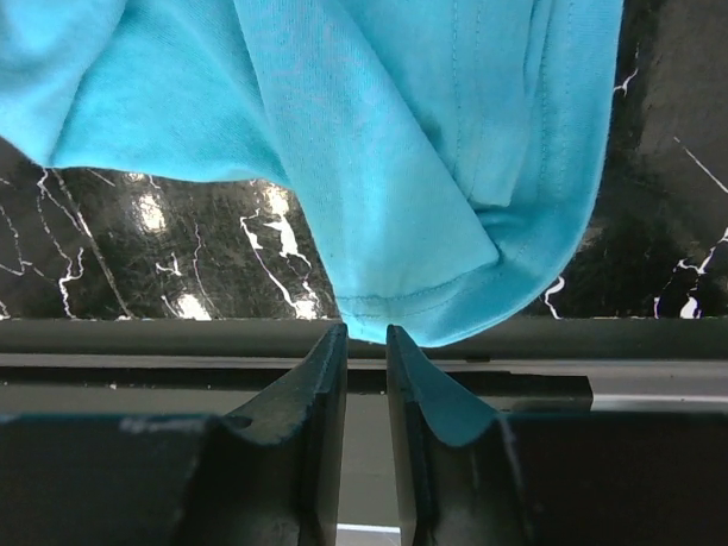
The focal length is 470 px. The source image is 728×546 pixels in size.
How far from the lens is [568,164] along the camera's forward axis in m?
0.13

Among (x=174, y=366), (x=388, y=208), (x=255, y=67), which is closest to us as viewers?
(x=255, y=67)

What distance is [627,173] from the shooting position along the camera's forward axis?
13.9 centimetres

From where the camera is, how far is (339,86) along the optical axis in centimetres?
11.3

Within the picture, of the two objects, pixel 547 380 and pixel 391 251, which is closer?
pixel 391 251

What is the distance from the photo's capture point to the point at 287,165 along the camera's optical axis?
0.13 meters

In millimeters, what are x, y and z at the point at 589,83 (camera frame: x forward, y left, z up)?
(116, -57, 48)

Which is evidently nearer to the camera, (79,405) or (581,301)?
(581,301)

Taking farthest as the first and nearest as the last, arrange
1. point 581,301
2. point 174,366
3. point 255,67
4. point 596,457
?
point 174,366
point 581,301
point 255,67
point 596,457

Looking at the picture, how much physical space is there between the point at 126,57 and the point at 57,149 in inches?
1.63

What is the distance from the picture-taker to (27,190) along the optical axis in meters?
0.17

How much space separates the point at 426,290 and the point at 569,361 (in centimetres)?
9.0

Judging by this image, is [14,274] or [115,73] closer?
[115,73]

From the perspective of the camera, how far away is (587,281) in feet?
0.54

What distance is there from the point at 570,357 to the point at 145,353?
0.20 meters

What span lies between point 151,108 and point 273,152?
38mm

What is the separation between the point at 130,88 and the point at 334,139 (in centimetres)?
6.3

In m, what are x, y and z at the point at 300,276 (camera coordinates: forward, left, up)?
(0.178, 0.024, -0.001)

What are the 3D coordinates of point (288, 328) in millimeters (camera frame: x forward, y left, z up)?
(198, 32, -24)

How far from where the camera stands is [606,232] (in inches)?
5.97

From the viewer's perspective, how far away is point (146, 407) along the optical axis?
0.24 metres

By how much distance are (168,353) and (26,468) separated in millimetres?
203

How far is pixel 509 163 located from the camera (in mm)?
125
